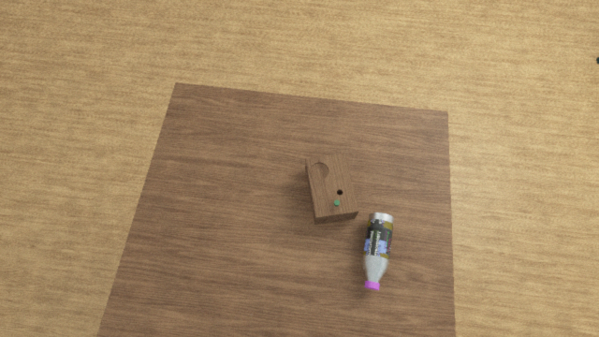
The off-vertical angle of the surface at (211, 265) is 90 degrees.
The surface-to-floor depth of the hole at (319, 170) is 5 mm.
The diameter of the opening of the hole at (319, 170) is 43 mm.
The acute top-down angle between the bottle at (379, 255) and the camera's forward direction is 13 degrees.
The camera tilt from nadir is 22 degrees.
